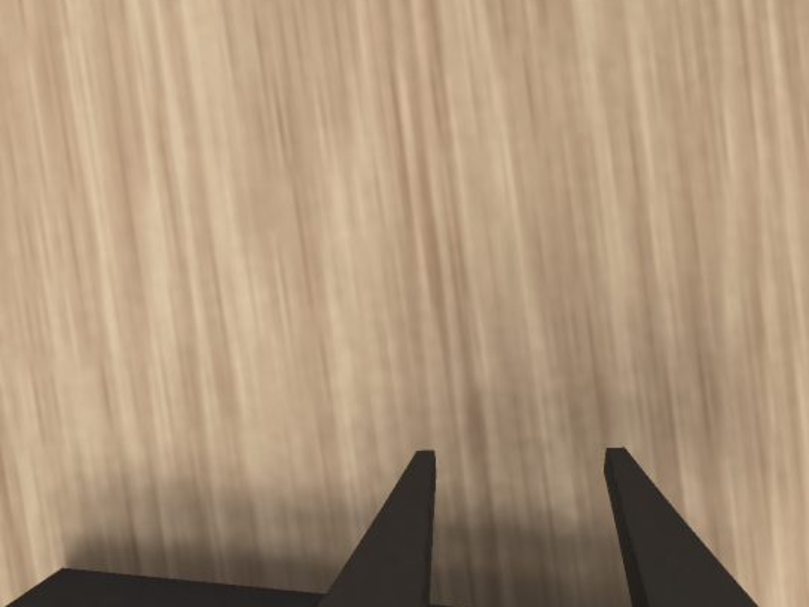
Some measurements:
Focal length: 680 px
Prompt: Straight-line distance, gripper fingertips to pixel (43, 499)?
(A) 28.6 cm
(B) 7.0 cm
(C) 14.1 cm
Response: C

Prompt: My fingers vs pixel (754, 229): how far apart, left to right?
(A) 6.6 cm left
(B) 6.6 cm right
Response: B

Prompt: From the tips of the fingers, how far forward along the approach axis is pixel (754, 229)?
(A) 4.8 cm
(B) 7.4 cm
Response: A

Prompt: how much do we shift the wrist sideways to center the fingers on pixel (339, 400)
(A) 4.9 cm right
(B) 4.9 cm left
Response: B

